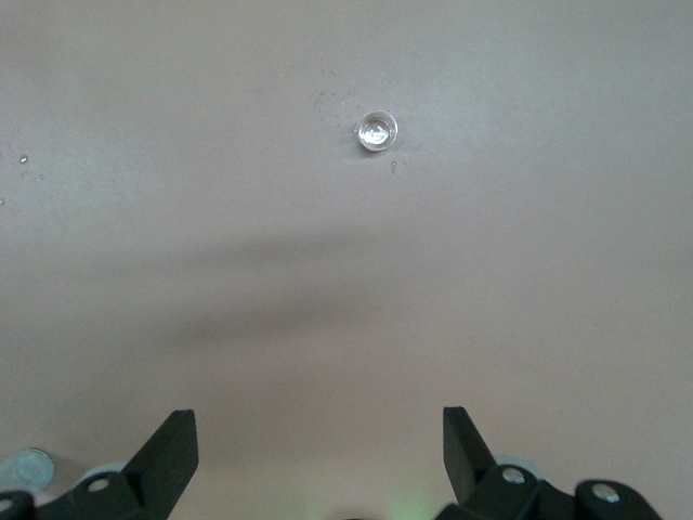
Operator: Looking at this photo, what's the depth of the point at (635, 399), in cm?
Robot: Its depth is about 63.1 centimeters.
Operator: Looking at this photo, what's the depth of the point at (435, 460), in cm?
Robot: Its depth is about 66.5 centimeters.
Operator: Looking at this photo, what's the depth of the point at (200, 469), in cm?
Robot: Its depth is about 68.0 centimeters.
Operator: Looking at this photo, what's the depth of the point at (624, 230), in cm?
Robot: Its depth is about 57.9 centimeters.
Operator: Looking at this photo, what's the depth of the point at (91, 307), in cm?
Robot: Its depth is about 62.7 centimeters.
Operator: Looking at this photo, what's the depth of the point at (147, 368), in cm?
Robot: Its depth is about 64.5 centimeters.
